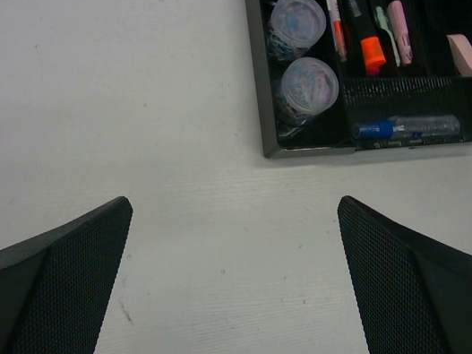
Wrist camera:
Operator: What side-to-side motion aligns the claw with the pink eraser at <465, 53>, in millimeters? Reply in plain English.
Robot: Measured left/right from the fingertips, the pink eraser at <465, 53> sits 279 millimetres to the right.
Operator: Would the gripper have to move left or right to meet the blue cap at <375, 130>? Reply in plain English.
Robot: With the gripper as reference, the blue cap at <375, 130> sits to the right.
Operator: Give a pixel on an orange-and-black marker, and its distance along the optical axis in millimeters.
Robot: <372, 48>, 404 millimetres
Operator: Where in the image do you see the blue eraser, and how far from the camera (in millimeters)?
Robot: I can't see the blue eraser here.
